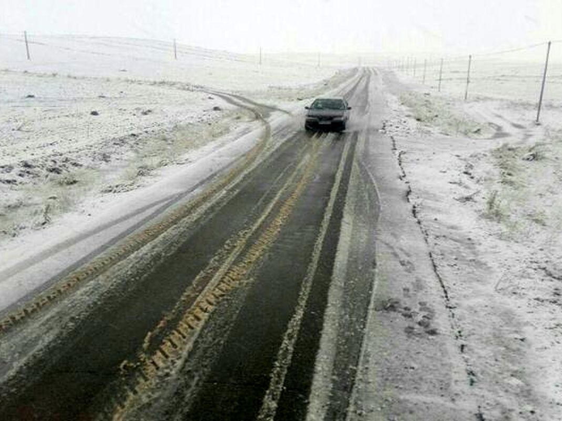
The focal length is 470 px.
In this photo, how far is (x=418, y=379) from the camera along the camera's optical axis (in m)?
4.58

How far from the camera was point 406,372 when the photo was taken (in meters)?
4.68

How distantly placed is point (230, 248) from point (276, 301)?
77.6 inches

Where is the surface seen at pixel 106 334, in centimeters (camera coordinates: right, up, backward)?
(-197, -141, -536)

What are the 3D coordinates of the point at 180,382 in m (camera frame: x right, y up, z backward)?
(-0.96, -1.65, -4.53)

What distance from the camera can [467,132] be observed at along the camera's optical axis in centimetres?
2238

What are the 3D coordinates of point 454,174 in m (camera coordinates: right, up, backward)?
(4.98, 1.02, -13.45)

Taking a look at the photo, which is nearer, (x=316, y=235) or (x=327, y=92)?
(x=316, y=235)

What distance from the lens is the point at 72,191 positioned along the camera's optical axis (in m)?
11.9

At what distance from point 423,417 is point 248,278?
3235mm

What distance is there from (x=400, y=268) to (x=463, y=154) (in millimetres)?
11238

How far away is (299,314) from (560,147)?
17.4 meters

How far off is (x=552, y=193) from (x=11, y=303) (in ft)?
42.0

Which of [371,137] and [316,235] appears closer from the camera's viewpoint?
[316,235]

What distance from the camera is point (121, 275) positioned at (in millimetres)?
6843

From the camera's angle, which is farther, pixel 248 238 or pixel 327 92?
pixel 327 92

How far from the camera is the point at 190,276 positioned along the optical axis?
22.3 feet

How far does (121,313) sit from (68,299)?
34.6 inches

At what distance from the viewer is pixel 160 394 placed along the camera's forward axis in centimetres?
437

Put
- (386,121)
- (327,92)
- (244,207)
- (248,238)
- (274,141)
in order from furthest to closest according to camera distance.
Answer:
1. (327,92)
2. (386,121)
3. (274,141)
4. (244,207)
5. (248,238)

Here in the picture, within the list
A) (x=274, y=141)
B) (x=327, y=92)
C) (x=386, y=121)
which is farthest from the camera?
(x=327, y=92)

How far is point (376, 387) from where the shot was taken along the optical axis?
14.6 feet

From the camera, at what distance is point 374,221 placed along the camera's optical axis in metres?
9.07
